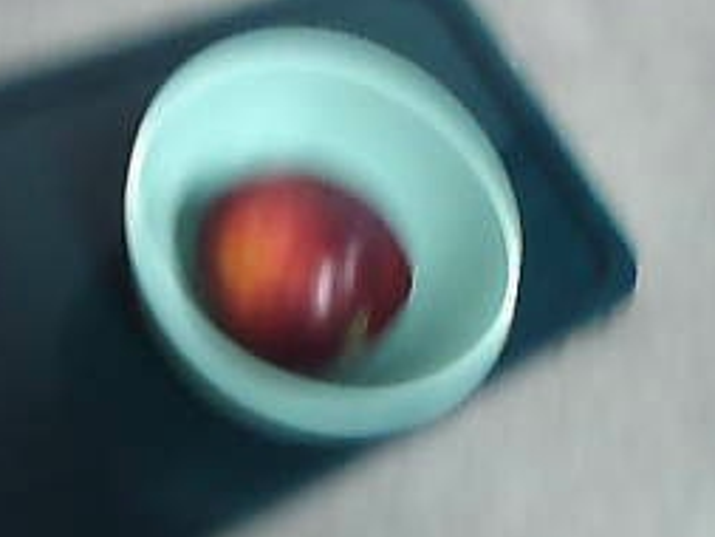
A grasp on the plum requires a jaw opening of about 5.8 cm.
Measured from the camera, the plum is 37.8 cm away.
